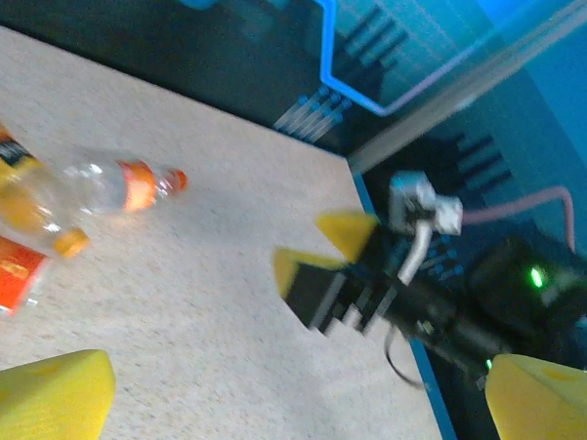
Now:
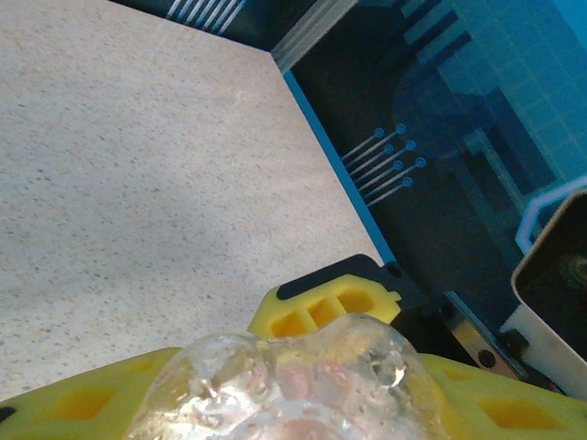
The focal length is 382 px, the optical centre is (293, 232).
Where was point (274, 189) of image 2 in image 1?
hidden
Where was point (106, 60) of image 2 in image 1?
[228, 158]
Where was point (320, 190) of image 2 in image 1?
hidden
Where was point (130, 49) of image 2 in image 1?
[245, 151]
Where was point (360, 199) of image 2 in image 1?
hidden
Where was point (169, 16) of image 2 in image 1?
[276, 128]
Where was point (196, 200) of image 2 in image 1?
[268, 264]
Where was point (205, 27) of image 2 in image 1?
[301, 138]
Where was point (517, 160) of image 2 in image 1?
hidden
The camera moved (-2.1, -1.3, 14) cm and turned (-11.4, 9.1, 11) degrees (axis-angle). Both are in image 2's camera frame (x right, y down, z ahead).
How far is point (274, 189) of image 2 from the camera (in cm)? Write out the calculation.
Same point in image 1: hidden, so can't triangulate
Depth by eye ≈ 56.1 cm
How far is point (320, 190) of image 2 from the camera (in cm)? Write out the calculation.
Same point in image 1: hidden, so can't triangulate
Depth by eye ≈ 65.2 cm
